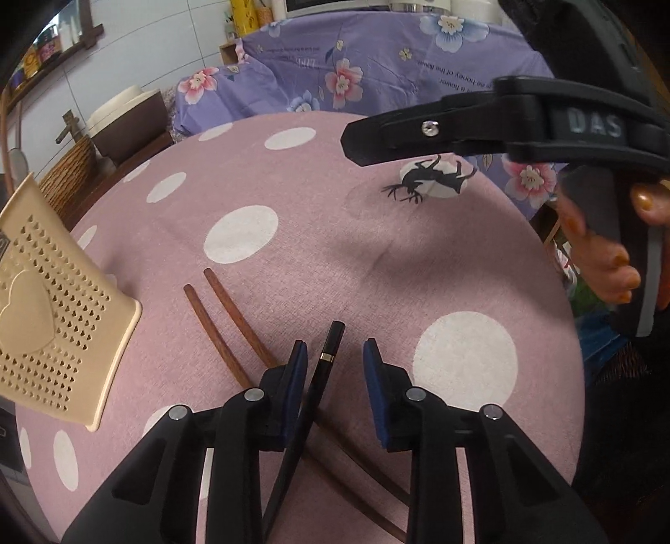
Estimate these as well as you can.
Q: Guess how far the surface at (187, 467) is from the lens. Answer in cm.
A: 5.1 centimeters
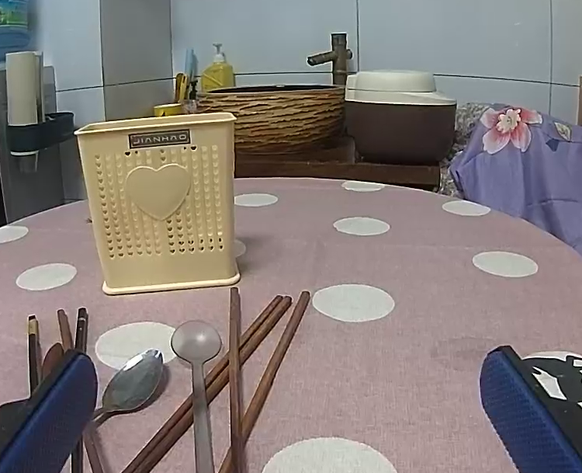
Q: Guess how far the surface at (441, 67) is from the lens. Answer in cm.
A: 128.7 centimeters
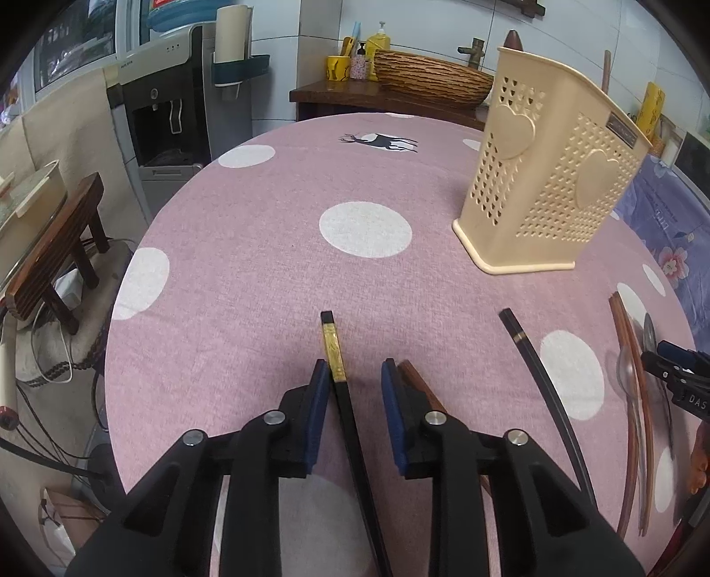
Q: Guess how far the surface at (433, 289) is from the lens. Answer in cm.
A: 17.0 centimeters
